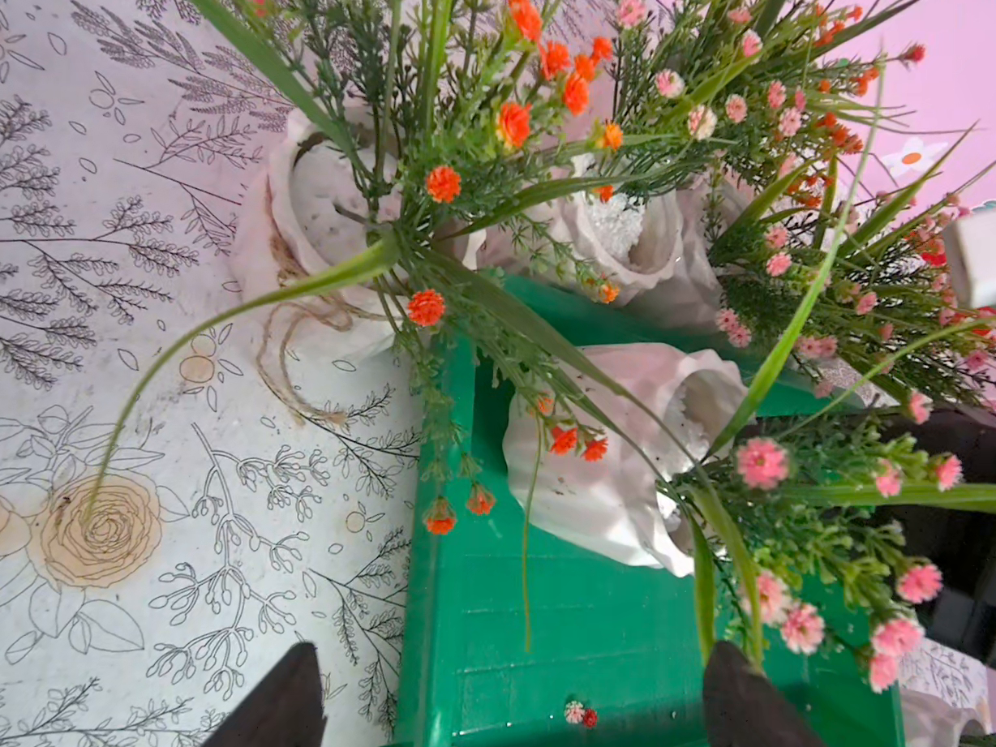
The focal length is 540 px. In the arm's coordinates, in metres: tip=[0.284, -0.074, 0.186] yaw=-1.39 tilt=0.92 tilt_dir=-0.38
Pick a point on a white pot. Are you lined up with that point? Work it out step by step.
White pot: at (600, 508)
Going straight down, the gripper lands at: (292, 572)
Offset right in the image ~ 0.097 m
Offset up in the image ~ 0.024 m
Image right, in the arm's axes = (cos(yaw), sin(yaw)) = (cos(-1.39), sin(-1.39)) = (0.180, -0.984)
Image up, in the arm's axes = (-sin(yaw), cos(yaw)) = (0.984, 0.180)
Move = offset right * image right + offset up * image up = 0.097 * (0.180, -0.984) + 0.024 * (0.984, 0.180) = (0.041, -0.091) m
New position = tip + move = (0.284, -0.074) + (0.041, -0.091) = (0.325, -0.165) m
Length of the move = sqrt(0.041**2 + (-0.091)**2) = 0.100 m
Lined up (within 0.02 m)? 0.100 >= 0.02, so no
